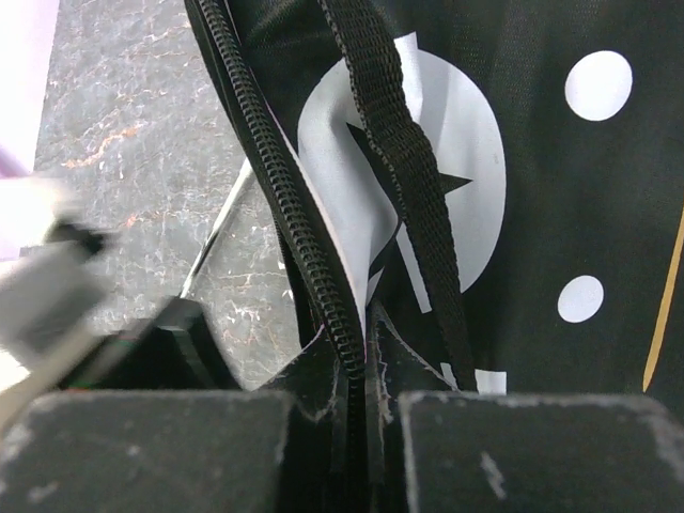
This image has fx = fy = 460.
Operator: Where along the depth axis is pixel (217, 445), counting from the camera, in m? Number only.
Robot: 0.032
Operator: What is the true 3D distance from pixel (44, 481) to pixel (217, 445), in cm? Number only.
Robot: 1.1
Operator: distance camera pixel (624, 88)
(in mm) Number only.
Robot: 195
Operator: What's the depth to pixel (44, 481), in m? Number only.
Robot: 0.032
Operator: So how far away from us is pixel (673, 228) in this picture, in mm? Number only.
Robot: 199
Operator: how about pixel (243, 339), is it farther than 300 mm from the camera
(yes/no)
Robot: yes
